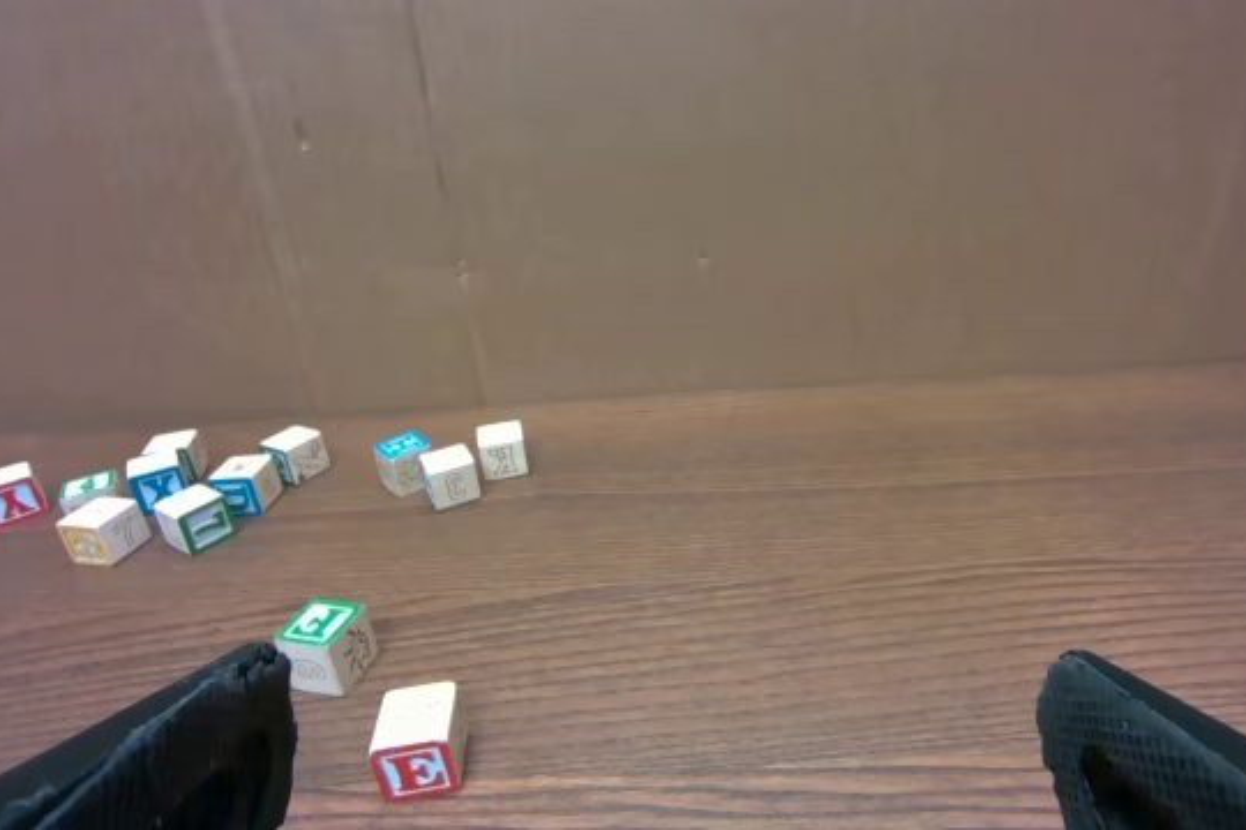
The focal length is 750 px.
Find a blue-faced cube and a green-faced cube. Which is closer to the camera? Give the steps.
Blue-faced cube: pixel (245, 476), depth ≈ 48.5 cm
Green-faced cube: pixel (328, 644), depth ≈ 33.6 cm
Compare the depths: 33.6 < 48.5
Closer to the camera: green-faced cube
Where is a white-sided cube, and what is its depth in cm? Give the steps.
Pixel: (102, 531)
Opposite edges: (86, 503), (122, 556)
Apparent size = √((122 - 86)² + (556 - 503)²) = 64 px
Physical size ≈ 4.0 cm
Depth = focal length · physical size / apparent size = 750 · 4.0 / 64 = 46.9 cm
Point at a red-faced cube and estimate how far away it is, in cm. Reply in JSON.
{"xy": [10, 494], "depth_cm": 50.3}
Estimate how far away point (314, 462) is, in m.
0.538
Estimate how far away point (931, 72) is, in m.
0.529
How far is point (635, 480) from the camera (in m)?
0.509
